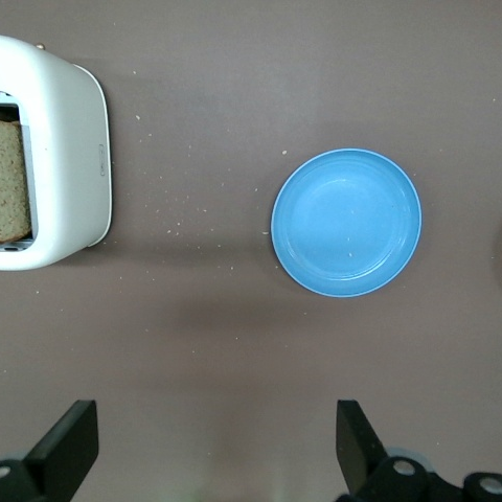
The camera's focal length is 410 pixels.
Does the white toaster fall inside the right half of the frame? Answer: no
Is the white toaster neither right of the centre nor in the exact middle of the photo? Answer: yes
